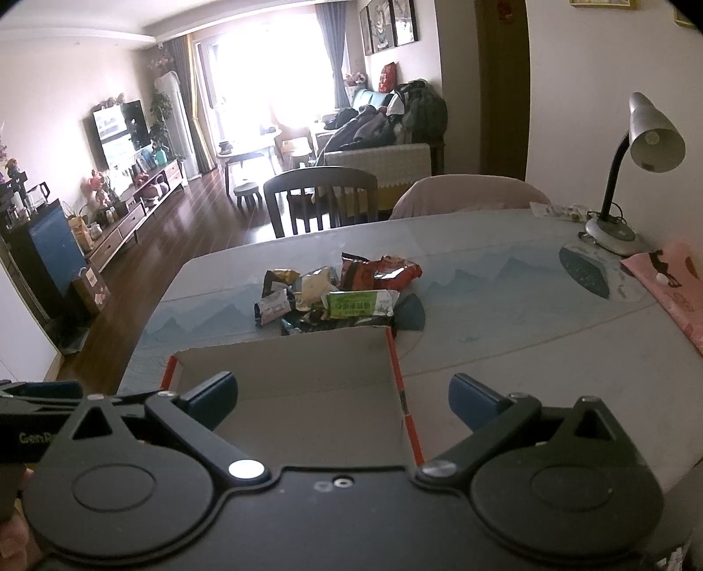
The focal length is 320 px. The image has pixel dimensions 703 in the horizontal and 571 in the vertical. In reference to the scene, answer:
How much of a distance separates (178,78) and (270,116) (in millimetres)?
1561

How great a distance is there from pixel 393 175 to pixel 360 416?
1916 millimetres

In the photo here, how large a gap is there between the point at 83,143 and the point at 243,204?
1917 millimetres

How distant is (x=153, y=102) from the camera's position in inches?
129.86

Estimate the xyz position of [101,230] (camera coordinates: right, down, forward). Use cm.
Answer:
(-219.6, -60.4, 231.7)

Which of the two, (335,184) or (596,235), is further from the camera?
(335,184)

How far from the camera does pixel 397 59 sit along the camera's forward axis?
2447 mm

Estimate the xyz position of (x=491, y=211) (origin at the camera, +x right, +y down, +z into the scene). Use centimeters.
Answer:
(39.8, -23.4, 80.6)

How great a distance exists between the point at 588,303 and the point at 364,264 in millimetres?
434

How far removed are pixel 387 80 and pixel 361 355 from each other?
316.4 centimetres

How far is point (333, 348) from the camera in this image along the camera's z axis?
38.7 centimetres

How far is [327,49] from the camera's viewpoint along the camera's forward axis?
141.62 inches

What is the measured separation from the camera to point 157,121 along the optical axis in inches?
134.67

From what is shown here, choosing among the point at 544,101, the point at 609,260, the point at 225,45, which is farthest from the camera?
the point at 225,45

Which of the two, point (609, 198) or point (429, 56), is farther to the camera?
point (429, 56)

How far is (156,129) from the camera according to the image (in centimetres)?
344.9

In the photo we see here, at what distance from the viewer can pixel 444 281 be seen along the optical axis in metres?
0.594

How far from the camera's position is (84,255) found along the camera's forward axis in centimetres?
194.9

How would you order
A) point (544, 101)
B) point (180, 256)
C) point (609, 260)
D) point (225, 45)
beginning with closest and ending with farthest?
point (609, 260) < point (544, 101) < point (180, 256) < point (225, 45)

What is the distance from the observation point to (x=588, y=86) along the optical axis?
68.0cm

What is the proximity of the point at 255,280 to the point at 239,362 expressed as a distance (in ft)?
0.999

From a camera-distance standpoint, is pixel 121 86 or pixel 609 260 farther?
pixel 121 86

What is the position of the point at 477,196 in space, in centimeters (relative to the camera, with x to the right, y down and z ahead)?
(40.1, -30.6, 90.3)
